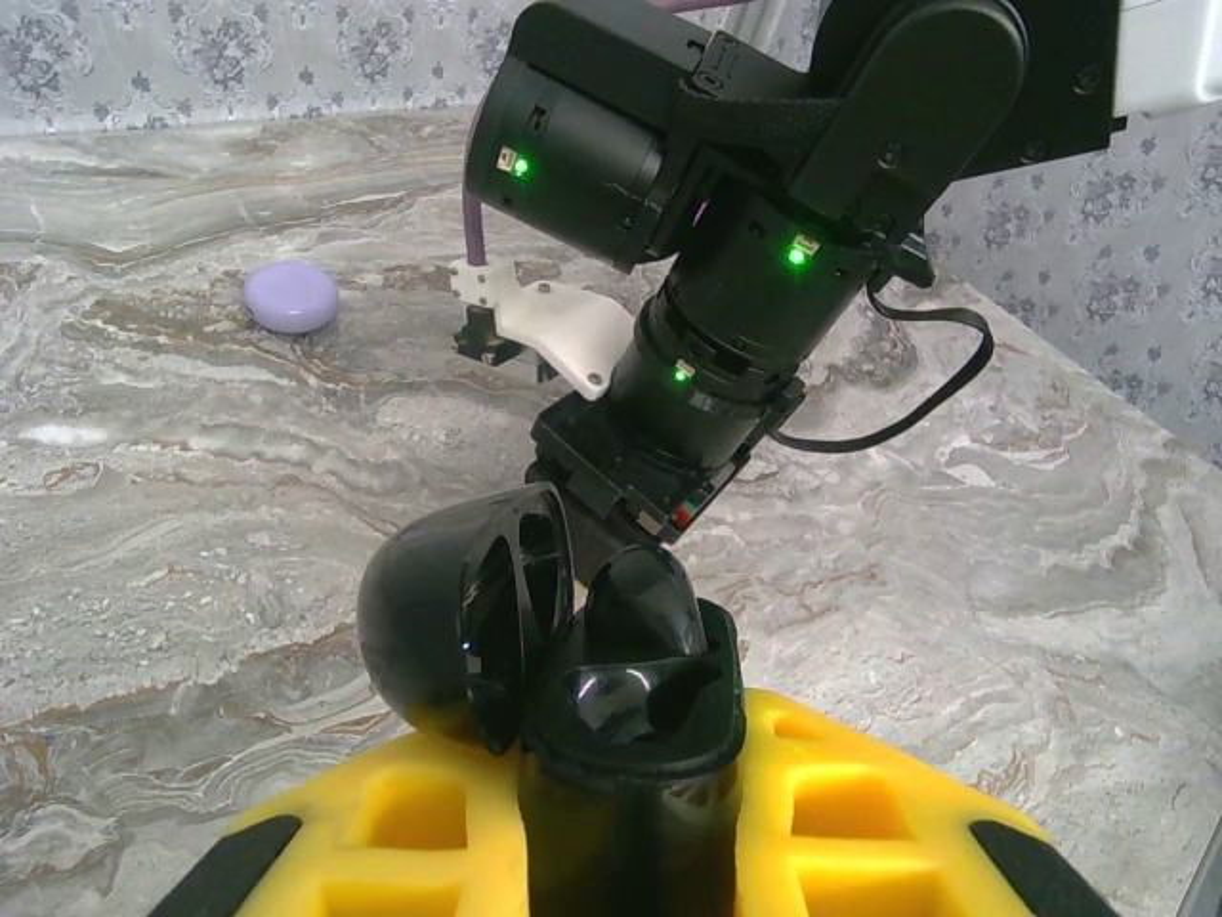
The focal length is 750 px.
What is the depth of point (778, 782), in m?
0.066
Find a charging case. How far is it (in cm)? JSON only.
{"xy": [621, 698], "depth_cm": 7.6}
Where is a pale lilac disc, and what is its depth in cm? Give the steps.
Pixel: (293, 298)
Opposite edges: (243, 298), (338, 298)
Span in the image = 338 - 243 = 95 px
Physical span ≈ 4.9 cm
Depth = focal length * physical span / span in the image = 750 * 4.9 / 95 = 38.7 cm
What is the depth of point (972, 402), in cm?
54.7
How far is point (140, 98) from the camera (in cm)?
51.8
